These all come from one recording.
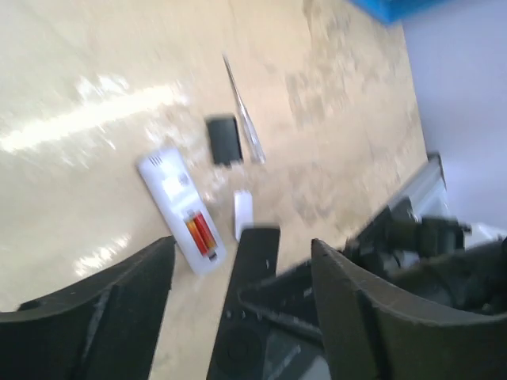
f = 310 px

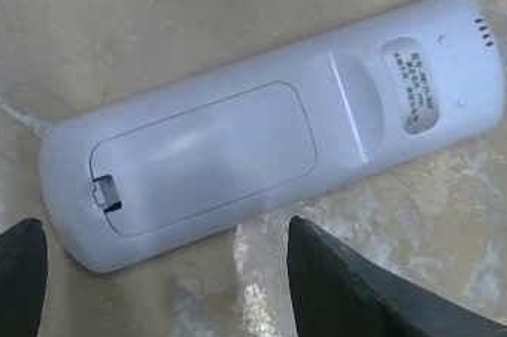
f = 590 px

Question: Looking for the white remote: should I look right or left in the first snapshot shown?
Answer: left

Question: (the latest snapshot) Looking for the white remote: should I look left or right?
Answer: left

